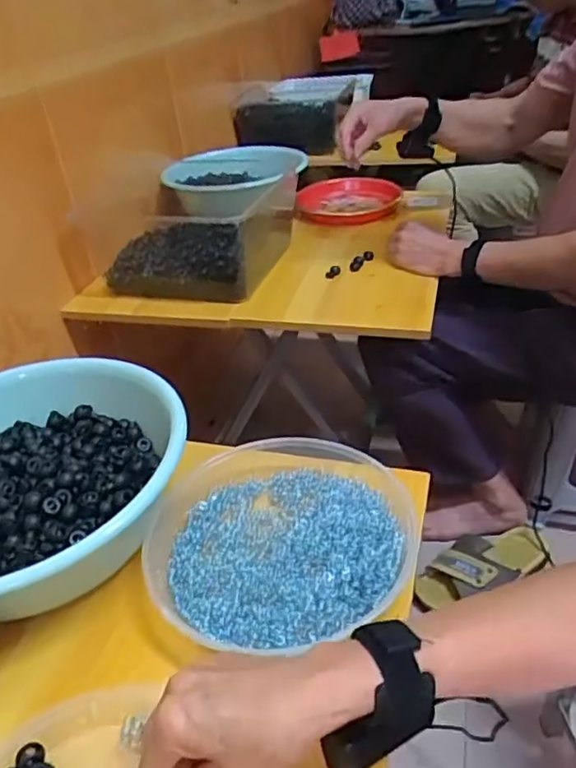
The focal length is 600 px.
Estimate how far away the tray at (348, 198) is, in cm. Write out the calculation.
Endpoints: (295, 200), (399, 200)
True size ≈ 22.2 cm
Size in the image = 399 − 295 = 104 px
Distance from the camera = focal length × true size / size in the image = 600 × 22.2 / 104 = 128.1 cm
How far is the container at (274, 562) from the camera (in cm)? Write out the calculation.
Endpoints: (142, 548), (419, 548)
True size ≈ 25.0 cm
Size in the image = 419 − 142 = 277 px
Distance from the camera = focal length × true size / size in the image = 600 × 25.0 / 277 = 54.2 cm
